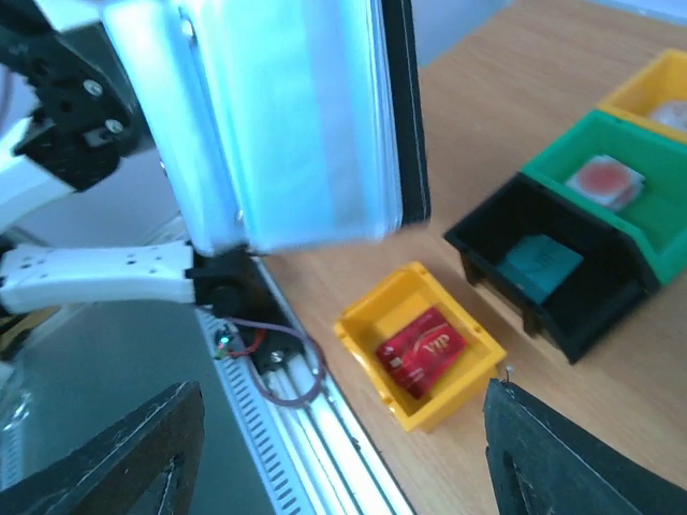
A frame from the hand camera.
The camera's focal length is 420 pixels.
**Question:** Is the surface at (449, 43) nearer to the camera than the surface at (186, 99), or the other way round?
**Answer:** The surface at (186, 99)

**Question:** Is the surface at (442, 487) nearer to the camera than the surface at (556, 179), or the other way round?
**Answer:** The surface at (442, 487)

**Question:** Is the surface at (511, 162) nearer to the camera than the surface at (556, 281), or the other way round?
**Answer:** The surface at (556, 281)

